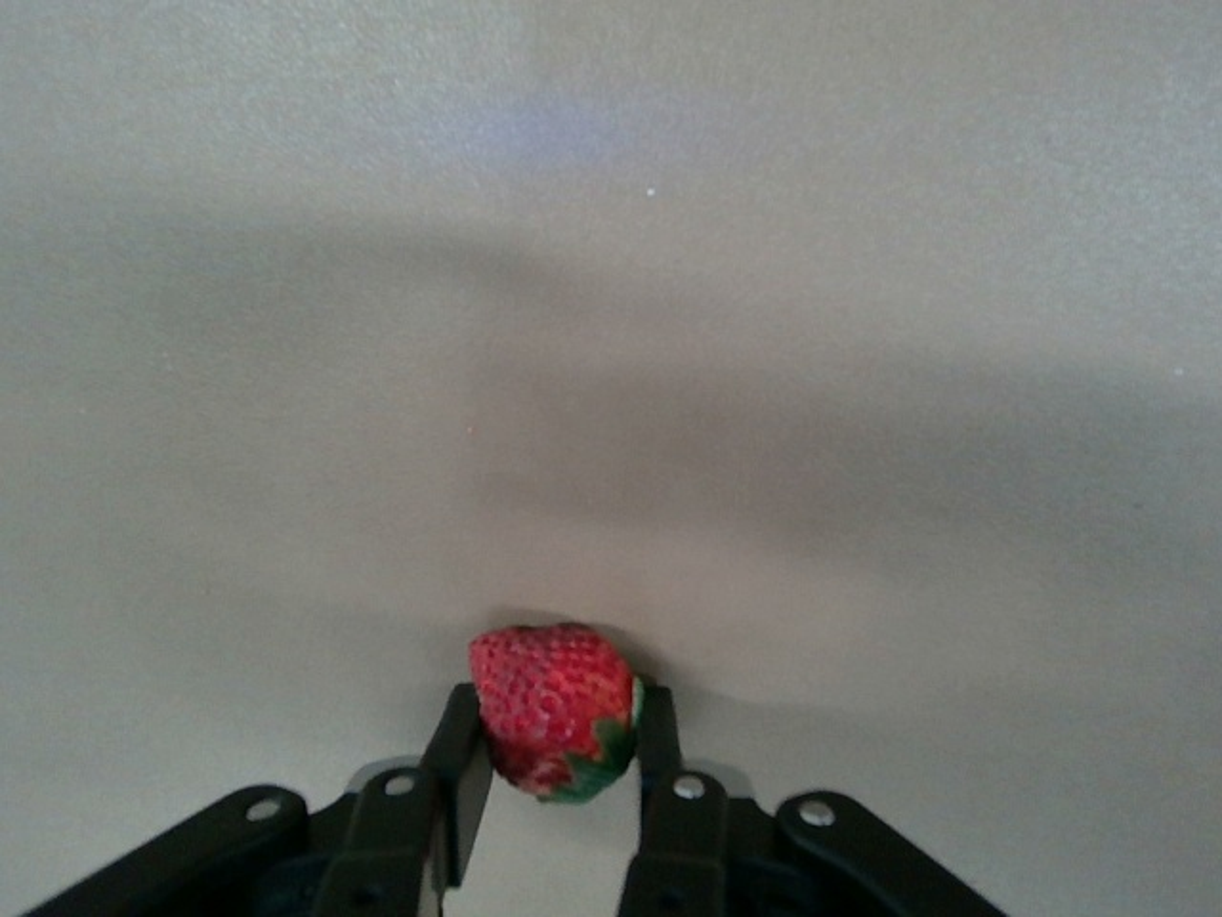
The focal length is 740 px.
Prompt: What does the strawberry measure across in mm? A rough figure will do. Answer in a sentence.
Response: The real width of the strawberry is roughly 31 mm.

